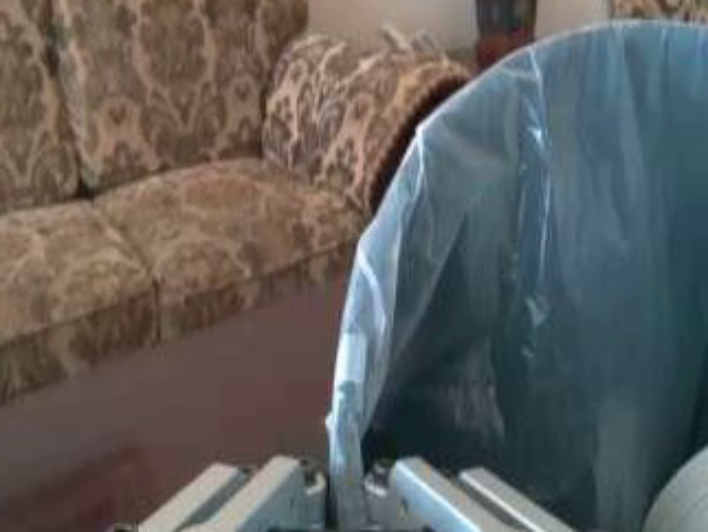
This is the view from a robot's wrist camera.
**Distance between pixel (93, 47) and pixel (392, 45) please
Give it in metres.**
1.032 metres.

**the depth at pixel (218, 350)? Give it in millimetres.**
1050 millimetres.

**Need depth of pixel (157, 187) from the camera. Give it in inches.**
72.2 inches.

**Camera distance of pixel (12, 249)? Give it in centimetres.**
150.0 centimetres.

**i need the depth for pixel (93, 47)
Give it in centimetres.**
184.1 centimetres.

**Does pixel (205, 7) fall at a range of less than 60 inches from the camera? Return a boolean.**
False

